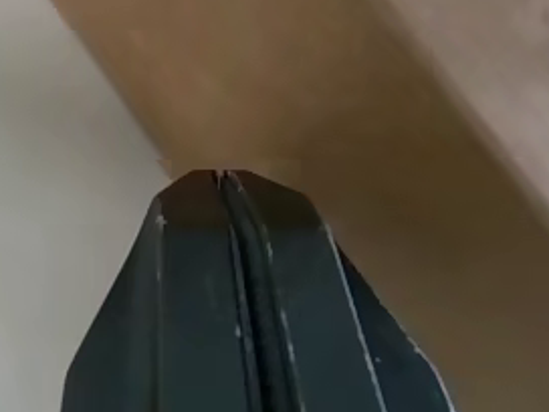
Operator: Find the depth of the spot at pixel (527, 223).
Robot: Close to 7.7 cm.
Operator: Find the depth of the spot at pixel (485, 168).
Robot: Close to 7.7 cm.
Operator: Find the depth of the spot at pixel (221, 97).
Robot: Close to 10.0 cm.
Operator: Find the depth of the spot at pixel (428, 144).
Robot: Close to 8.0 cm.
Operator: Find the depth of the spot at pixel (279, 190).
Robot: Close to 7.8 cm.
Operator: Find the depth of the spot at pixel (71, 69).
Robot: Close to 12.4 cm.
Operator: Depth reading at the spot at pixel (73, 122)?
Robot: Close to 12.1 cm.
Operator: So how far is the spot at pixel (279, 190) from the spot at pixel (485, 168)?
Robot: I'd say 1.9 cm.
